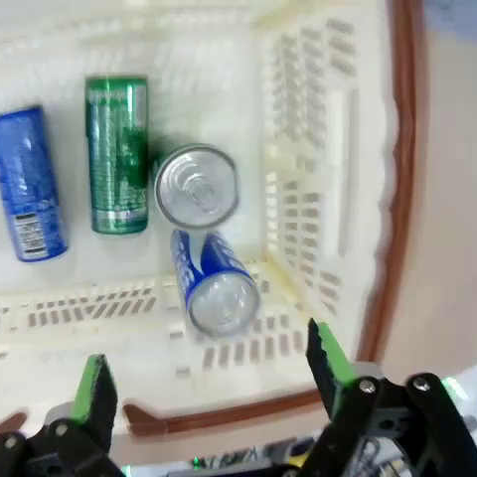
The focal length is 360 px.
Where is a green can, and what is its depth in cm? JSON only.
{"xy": [117, 153], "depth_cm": 26.9}
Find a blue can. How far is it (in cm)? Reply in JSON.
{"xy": [28, 183], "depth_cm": 26.6}
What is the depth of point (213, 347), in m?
0.264
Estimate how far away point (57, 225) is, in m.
0.295
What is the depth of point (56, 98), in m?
0.281
